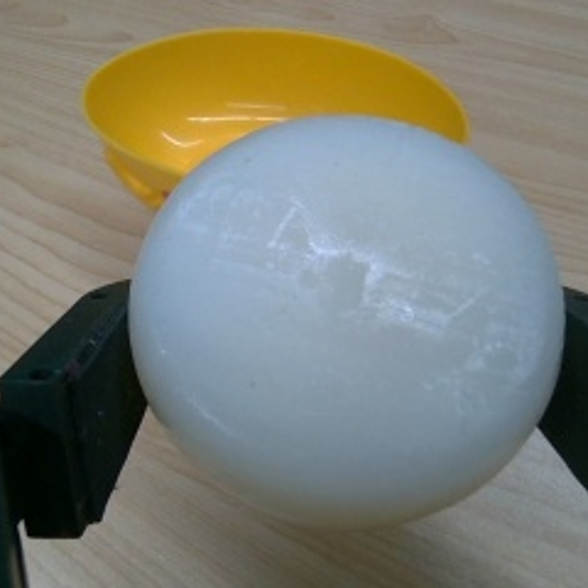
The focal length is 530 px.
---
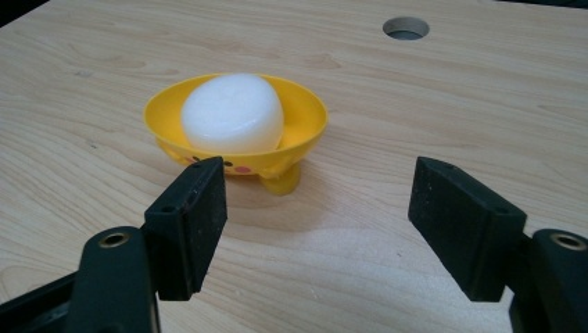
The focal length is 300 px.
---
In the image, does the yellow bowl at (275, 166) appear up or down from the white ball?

down

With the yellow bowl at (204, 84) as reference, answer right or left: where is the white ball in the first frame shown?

right

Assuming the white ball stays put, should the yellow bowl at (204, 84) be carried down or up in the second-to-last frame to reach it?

down

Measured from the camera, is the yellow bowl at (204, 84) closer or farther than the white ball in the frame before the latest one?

farther

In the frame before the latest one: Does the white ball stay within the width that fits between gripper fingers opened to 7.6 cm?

yes

